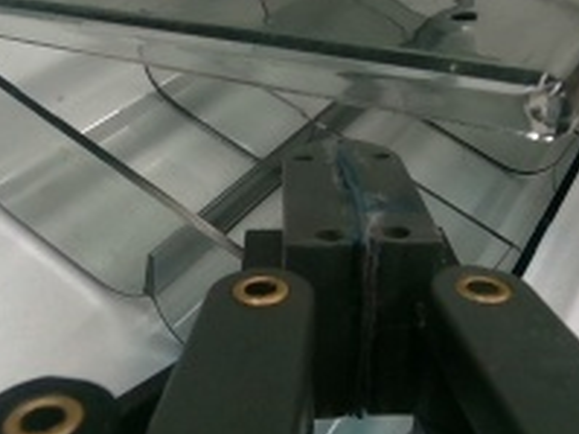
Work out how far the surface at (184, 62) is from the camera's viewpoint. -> Looks like 4.6in.
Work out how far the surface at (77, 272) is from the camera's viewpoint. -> Looks like 6.0in.
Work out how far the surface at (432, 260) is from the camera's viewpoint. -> Looks like 3.3in.
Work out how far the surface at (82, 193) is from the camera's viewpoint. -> Looks like 5.1in.
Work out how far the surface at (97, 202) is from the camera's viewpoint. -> Looks like 5.0in.
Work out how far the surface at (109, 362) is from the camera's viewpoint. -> Looks like 5.5in.
